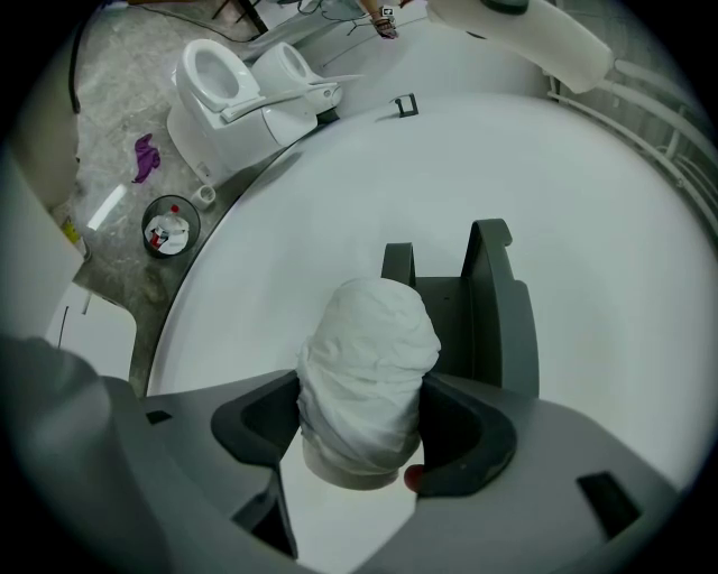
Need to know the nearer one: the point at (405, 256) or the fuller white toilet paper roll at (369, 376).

The fuller white toilet paper roll at (369, 376)

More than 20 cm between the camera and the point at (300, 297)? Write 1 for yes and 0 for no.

1

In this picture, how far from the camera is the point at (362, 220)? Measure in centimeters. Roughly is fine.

Around 30 cm

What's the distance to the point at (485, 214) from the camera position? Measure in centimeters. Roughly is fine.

Around 21 cm

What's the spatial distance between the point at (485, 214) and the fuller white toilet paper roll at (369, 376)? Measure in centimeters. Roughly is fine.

Around 27 cm

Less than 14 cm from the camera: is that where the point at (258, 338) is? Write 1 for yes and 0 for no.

0

